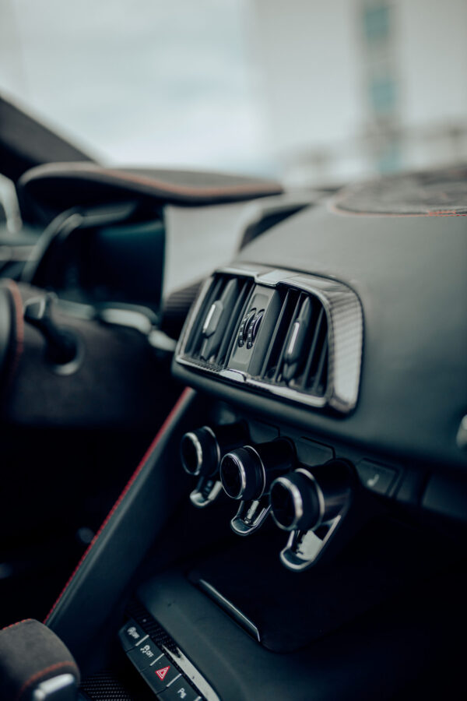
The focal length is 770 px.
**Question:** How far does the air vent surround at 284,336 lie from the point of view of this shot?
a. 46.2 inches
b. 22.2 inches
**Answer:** b

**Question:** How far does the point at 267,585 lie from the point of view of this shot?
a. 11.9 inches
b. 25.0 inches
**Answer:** b

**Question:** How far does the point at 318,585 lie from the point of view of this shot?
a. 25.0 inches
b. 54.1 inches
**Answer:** a

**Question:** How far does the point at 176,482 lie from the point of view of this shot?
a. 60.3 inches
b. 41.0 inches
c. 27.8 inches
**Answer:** c

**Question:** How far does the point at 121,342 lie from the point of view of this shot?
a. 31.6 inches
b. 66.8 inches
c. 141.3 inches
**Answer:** a

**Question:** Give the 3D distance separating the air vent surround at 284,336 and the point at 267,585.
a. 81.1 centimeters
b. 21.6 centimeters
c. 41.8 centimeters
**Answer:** b

